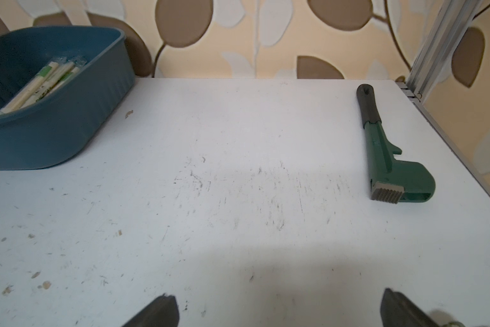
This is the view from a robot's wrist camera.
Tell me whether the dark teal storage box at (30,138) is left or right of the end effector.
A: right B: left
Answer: B: left
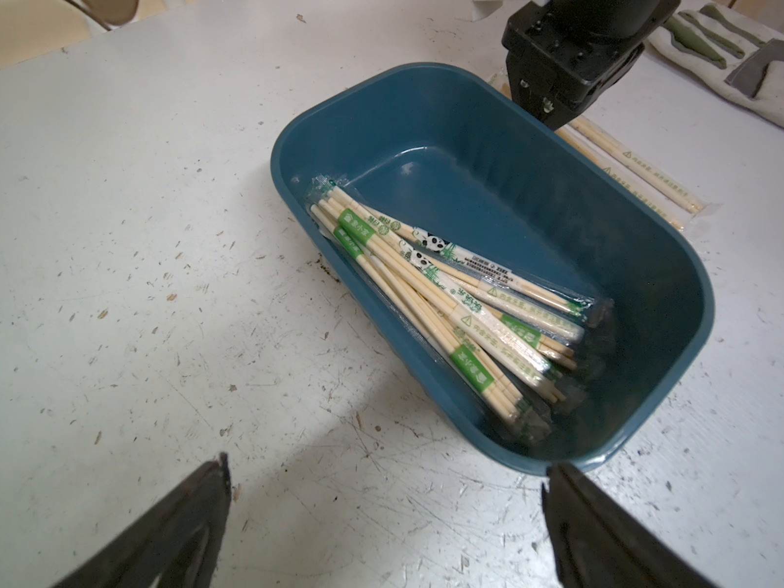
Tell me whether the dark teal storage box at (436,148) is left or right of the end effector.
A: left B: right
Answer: B: right
